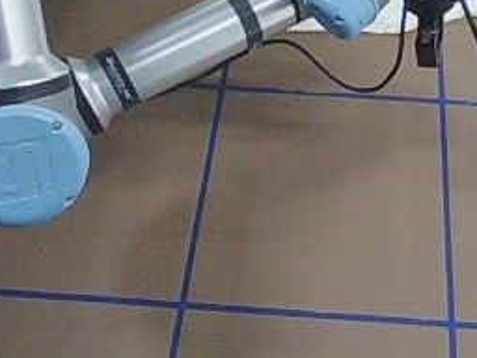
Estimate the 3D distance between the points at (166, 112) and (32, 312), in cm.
39.0
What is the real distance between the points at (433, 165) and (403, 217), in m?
0.112
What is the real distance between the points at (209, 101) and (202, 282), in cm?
33.9
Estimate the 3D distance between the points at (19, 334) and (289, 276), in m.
0.398
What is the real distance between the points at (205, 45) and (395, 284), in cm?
48.2
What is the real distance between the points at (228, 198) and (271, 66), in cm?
28.0
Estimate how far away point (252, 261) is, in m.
1.060
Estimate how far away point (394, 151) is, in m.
1.173
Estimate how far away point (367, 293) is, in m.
1.029
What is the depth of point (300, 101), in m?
1.229
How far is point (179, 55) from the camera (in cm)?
78.8
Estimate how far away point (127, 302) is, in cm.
102.1
